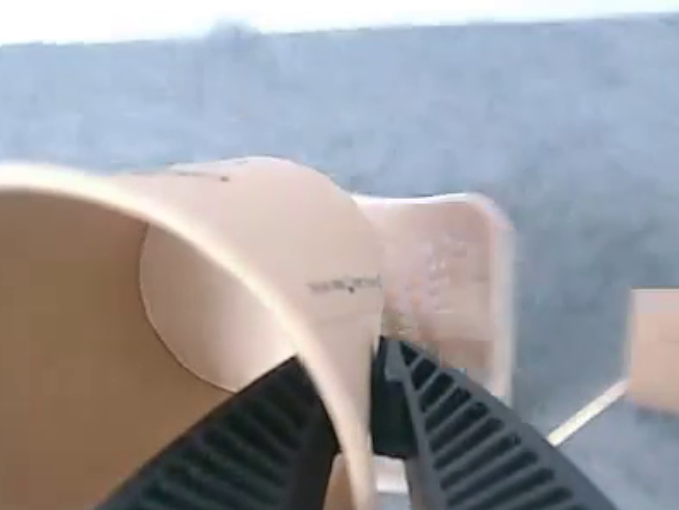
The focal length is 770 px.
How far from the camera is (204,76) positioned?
51.5 cm

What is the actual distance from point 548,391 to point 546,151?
136 mm

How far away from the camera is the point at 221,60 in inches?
20.34

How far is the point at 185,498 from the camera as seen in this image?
9.2 centimetres

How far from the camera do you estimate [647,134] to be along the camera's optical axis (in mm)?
414

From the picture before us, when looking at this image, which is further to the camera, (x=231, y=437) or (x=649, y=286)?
(x=649, y=286)

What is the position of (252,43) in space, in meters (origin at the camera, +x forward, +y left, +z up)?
(0.516, 0.058, 0.140)

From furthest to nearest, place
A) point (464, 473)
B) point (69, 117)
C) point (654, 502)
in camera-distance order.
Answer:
point (69, 117) > point (654, 502) > point (464, 473)

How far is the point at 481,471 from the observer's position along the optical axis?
96 mm

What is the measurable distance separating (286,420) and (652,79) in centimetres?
38.8

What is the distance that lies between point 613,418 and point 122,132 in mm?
346

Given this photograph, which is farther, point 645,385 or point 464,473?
point 645,385

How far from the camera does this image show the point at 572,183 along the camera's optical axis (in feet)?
1.355

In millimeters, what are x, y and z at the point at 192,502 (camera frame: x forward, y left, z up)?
(92, 17, -28)

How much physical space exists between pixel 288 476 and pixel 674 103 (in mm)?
389

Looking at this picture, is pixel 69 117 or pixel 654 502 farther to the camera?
pixel 69 117

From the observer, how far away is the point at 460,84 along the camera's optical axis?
459 millimetres

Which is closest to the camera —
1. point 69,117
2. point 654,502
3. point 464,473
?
point 464,473

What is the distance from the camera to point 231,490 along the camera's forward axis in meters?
0.095

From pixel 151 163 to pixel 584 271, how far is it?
273 mm

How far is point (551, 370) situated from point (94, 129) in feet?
1.084

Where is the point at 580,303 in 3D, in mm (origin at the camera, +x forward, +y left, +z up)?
(384, -121, -25)

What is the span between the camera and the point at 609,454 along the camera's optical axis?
352 mm
